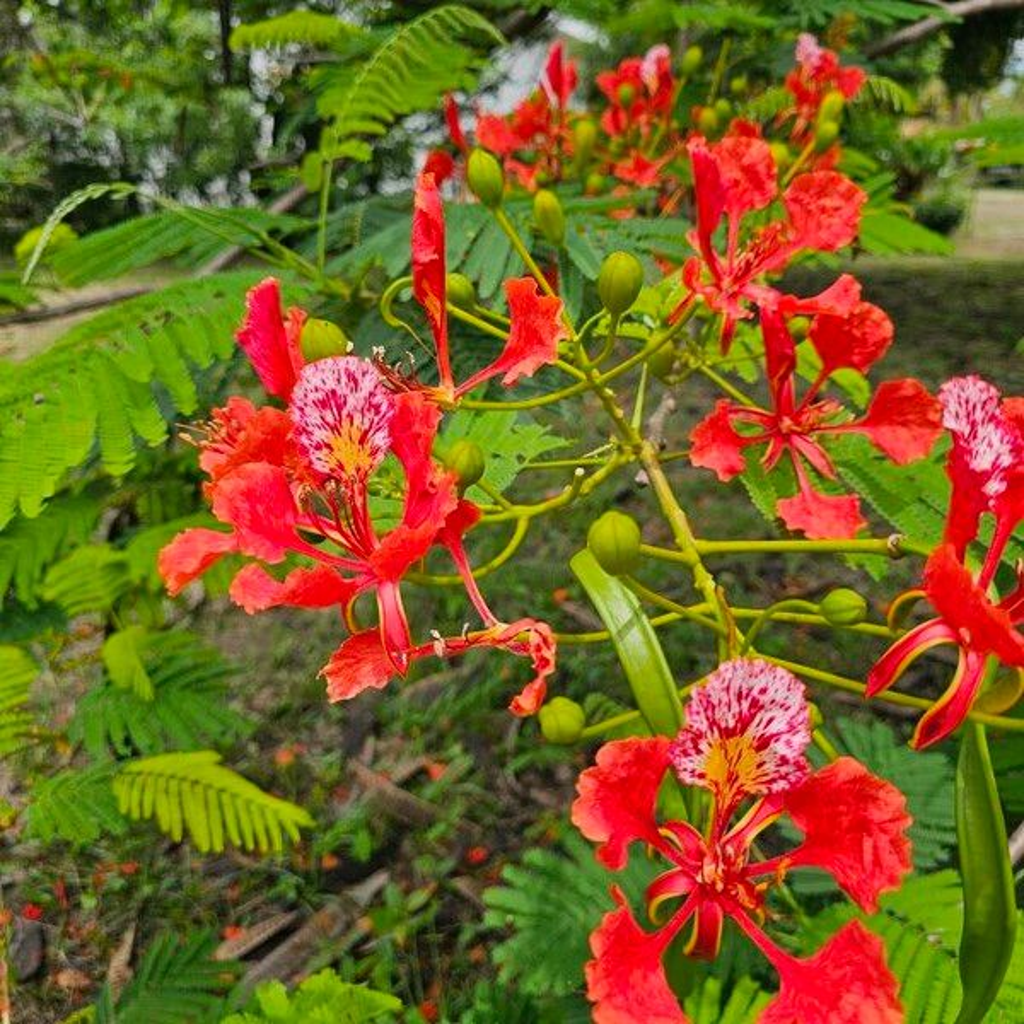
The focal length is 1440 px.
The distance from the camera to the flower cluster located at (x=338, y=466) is 18 in.
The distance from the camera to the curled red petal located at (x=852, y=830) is 16 in.
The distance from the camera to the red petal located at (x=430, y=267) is 19 in.
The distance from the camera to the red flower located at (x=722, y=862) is 17 in.
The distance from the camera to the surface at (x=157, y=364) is 26 in.
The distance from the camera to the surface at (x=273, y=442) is 18 in.
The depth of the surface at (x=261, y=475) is 18 in.
